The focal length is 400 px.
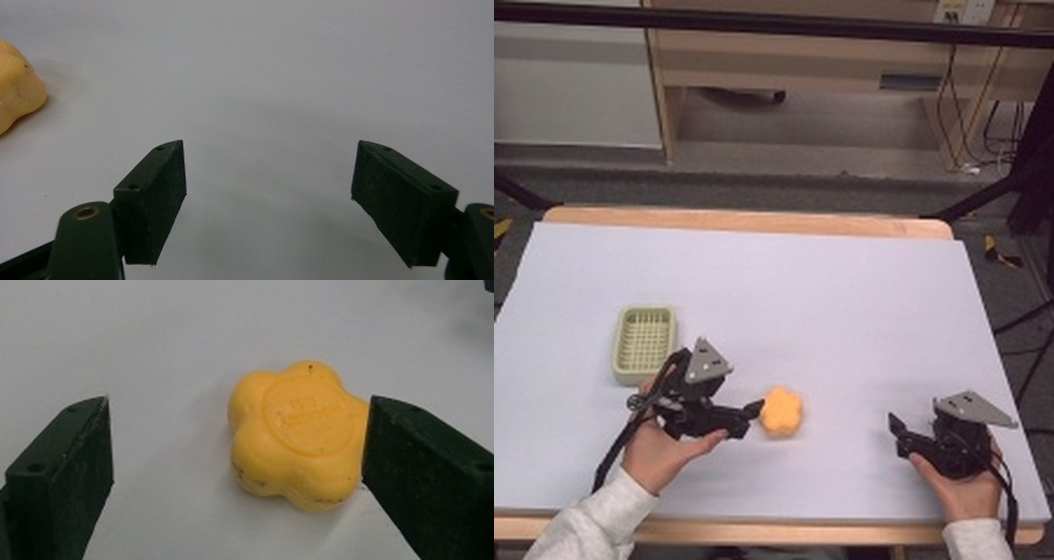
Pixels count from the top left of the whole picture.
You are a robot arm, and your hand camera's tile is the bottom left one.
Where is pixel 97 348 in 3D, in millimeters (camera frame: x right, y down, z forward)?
(-82, -39, 206)

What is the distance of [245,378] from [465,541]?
11.2cm

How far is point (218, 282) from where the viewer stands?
24.6cm

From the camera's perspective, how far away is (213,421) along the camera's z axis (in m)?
0.195

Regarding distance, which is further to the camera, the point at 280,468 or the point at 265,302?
the point at 265,302

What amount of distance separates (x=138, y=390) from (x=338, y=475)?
105 millimetres

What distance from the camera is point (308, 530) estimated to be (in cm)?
17.5

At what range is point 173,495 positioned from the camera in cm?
17.3

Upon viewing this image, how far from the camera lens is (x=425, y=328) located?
25.0 centimetres

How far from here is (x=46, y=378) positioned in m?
0.191

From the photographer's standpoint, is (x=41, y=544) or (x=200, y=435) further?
(x=200, y=435)

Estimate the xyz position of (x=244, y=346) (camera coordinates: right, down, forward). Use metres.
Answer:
(-0.002, -0.041, 0.222)

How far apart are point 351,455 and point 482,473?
85 millimetres

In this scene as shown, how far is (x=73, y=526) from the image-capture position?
0.075 metres

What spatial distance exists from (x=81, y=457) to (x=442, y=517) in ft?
0.235

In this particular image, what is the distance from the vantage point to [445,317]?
0.258 m

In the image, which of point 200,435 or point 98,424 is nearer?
point 98,424
